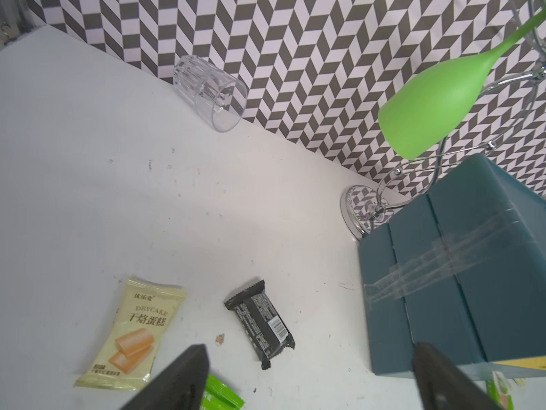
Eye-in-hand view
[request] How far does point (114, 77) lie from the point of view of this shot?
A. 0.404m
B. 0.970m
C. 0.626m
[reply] A
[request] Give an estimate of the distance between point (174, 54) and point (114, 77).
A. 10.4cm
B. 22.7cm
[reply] A
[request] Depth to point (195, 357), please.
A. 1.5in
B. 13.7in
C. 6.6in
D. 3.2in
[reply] D
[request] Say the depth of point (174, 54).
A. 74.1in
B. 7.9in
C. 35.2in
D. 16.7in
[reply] D
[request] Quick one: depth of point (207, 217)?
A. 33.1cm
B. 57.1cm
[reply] A
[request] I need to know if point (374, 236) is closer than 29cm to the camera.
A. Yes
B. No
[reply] B
